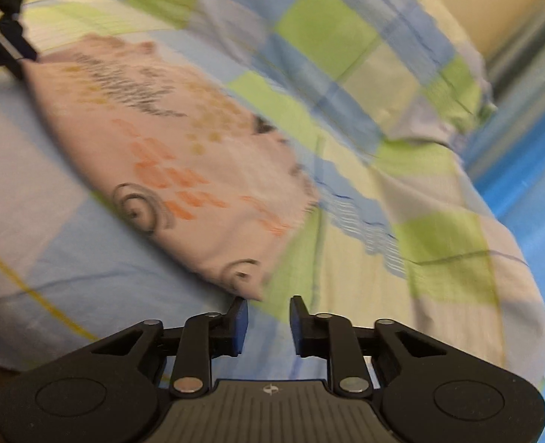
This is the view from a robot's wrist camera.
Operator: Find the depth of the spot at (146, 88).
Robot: ~20.6 cm.
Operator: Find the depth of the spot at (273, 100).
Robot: ~44.4 cm.
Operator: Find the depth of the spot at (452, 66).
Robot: ~46.6 cm.
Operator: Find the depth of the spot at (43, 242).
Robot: ~11.5 cm.
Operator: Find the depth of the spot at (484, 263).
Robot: ~28.8 cm.
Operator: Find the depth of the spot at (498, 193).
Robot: ~50.8 cm.
